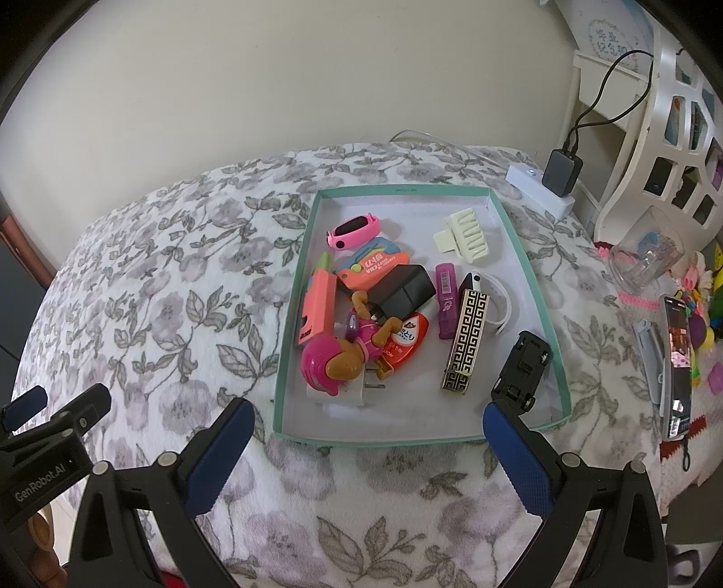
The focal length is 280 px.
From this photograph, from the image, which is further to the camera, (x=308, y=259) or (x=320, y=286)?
(x=308, y=259)

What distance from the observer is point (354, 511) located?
6.80 inches

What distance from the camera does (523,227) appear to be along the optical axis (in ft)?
1.033

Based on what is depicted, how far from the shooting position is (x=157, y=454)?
7.72 inches

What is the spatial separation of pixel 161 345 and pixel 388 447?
276 mm

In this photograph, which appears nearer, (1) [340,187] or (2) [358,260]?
(2) [358,260]

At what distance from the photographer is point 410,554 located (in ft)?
0.492

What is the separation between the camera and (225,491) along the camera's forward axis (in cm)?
18.1

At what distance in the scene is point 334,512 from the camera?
17.3 centimetres

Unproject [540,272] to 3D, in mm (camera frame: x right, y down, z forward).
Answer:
(200, -53, 273)

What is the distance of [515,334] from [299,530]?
25.2cm

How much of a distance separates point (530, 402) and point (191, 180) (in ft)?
2.348

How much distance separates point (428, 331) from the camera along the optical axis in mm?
244

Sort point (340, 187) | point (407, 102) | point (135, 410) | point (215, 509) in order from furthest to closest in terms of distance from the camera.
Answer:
point (407, 102) > point (340, 187) > point (135, 410) > point (215, 509)

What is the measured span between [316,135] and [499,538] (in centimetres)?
67.1

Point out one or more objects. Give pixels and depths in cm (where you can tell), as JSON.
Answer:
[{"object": "phone", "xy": [678, 362]}, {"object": "pink watch", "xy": [355, 231]}, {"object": "black toy car", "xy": [522, 364], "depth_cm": 19.5}, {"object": "black adapter", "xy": [561, 174], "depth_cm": 28.3}, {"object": "black charger block", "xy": [405, 290], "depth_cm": 22.0}, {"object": "white power strip", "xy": [542, 192], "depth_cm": 32.5}]

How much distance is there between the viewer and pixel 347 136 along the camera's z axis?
48.0 centimetres

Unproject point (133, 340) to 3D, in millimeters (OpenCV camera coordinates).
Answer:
(-304, 28, 270)
